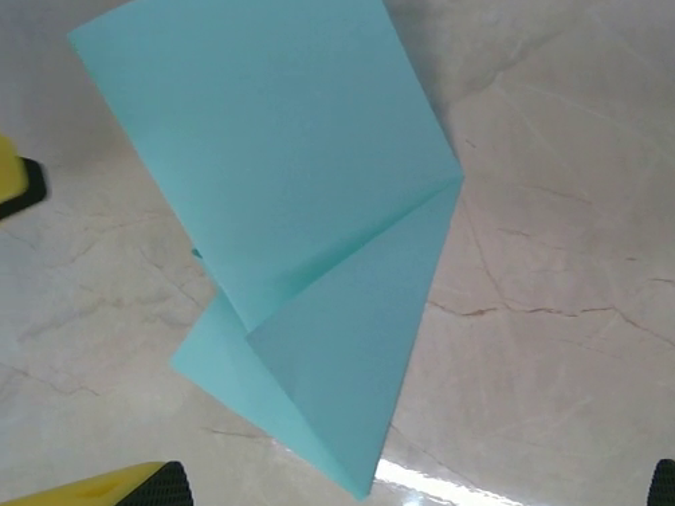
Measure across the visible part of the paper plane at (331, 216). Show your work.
Physical size ≈ 9.6 cm
Edges: (201, 259), (462, 175)
Size in the image = √((462 − 201)² + (259 − 175)²) = 274 px
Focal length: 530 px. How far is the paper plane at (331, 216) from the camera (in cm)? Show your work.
Distance from the camera = focal length × physical size ÷ size in the image = 530 × 9.6 ÷ 274 = 18.6 cm
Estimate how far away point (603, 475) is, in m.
0.181
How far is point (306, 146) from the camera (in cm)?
17.6
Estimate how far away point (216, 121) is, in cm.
16.6
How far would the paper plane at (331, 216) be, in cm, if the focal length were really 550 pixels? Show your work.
Distance from the camera = focal length × physical size ÷ size in the image = 550 × 9.6 ÷ 274 = 19.3 cm
